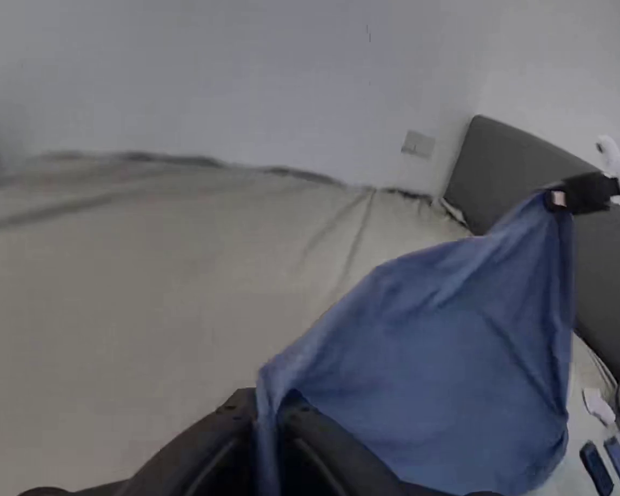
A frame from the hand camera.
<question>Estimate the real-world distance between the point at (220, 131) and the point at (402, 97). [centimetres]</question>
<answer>79.4 cm</answer>
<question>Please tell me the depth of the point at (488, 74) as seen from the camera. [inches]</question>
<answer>48.5 in</answer>
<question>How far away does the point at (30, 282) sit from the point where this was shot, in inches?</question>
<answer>16.4 in</answer>
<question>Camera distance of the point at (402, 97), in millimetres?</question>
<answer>1227 mm</answer>
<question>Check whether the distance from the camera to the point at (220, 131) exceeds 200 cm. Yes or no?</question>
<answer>no</answer>
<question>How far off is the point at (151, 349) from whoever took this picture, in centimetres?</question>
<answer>41.0 cm</answer>
